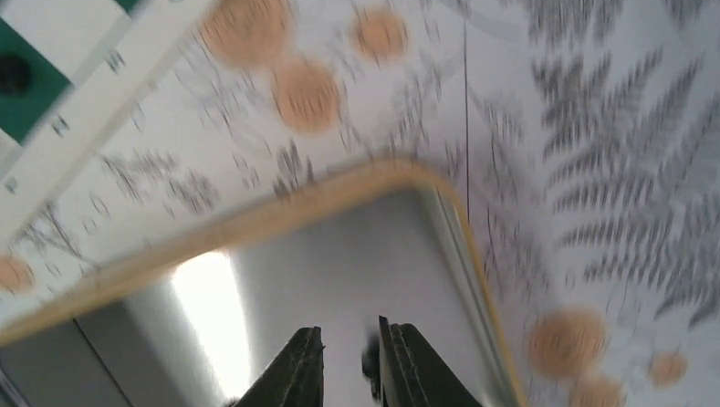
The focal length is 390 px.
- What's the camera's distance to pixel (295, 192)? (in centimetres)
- Roughly 17.5 centimetres.
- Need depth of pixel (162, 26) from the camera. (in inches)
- Roughly 6.1 inches.
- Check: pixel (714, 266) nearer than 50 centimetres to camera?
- Yes.
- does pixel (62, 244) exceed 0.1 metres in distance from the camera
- Yes.
